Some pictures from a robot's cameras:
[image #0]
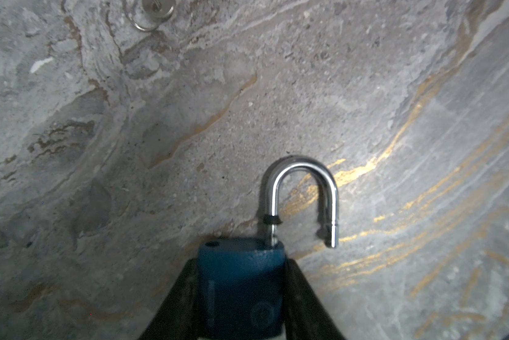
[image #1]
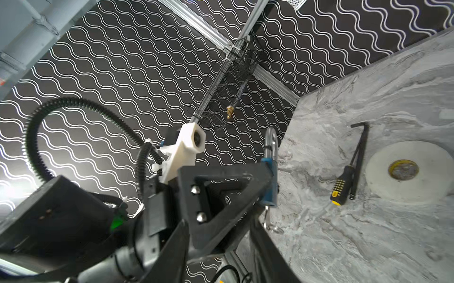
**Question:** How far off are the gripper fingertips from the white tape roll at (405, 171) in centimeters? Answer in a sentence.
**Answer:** The separation between the fingertips and the white tape roll at (405, 171) measures 40.8 cm.

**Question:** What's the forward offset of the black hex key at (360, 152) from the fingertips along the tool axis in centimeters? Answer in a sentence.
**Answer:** The fingertips would draw even with the black hex key at (360, 152) after a forward move of 26.3 cm.

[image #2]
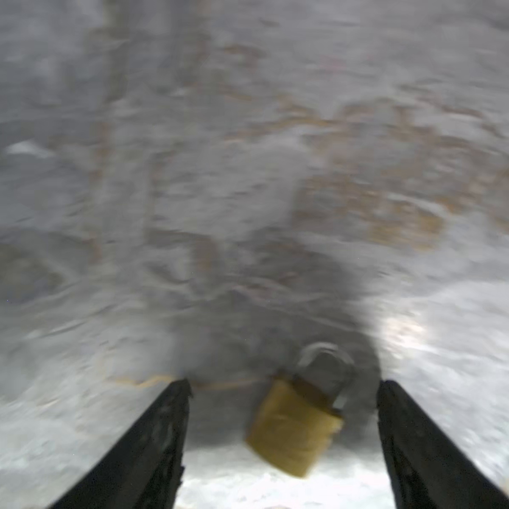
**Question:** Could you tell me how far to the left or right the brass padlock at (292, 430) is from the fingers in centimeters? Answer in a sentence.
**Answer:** The left-right offset of the brass padlock at (292, 430) with respect to the end effector is 0.3 cm to the right.

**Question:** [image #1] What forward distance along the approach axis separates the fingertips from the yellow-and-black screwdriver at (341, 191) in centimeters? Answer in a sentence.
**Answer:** Moving straight along its axis, the tool tip reaches the level of the yellow-and-black screwdriver at (341, 191) after 20.4 cm.

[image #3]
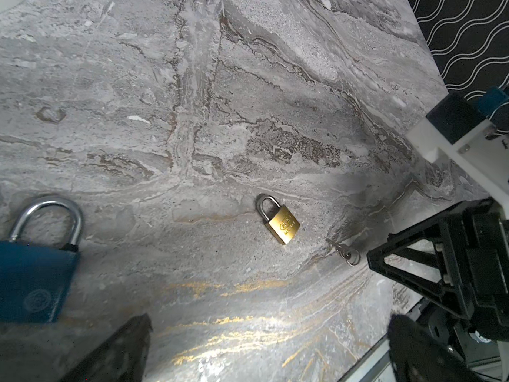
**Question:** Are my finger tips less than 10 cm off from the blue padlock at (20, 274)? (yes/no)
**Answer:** No

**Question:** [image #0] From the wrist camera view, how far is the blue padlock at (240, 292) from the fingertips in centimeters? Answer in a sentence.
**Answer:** From the fingertips, the distance to the blue padlock at (240, 292) comes to 1.8 cm.

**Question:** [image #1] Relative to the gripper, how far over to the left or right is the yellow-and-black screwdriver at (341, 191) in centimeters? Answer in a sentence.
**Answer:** The left/right gap between the gripper fingers and the yellow-and-black screwdriver at (341, 191) measures 28.0 cm to the right.

